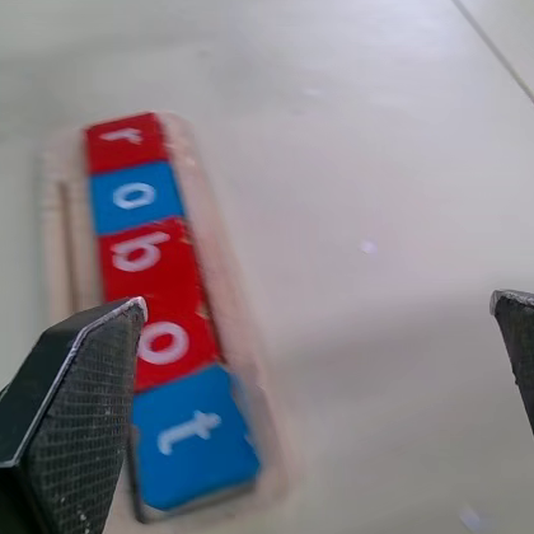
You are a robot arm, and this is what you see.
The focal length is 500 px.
Prompt: What's the grasp width for the blue block @ [195, 449]?
1) 2.9 cm
2) 4.3 cm
3) 6.6 cm
Response: 1)

Prompt: Could you estimate how far the red tile @ [130, 141] is from the camera?
1) 4.5 cm
2) 9.3 cm
3) 40.6 cm
4) 19.4 cm
Response: 4)

